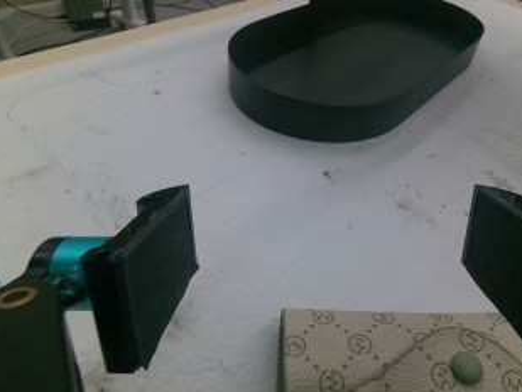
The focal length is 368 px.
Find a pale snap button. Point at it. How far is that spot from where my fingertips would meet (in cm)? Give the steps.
Where the fingertips would meet: pixel (328, 227), depth ≈ 11.4 cm
Pale snap button: pixel (465, 369), depth ≈ 12.4 cm
Forward = object depth − fingertip depth = 12.4 − 11.4 = 1.0 cm
Right of the fingertips ≈ 4.8 cm
Down from the fingertips ≈ 4.9 cm
Total distance = √(forward² + right² + down²) = √(1.0² + 4.8² + 4.9²) = 6.9 cm
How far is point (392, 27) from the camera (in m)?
0.43
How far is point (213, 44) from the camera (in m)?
0.36
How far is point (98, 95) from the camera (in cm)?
28.4
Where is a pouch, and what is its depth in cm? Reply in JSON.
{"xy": [413, 362], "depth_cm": 12.6}
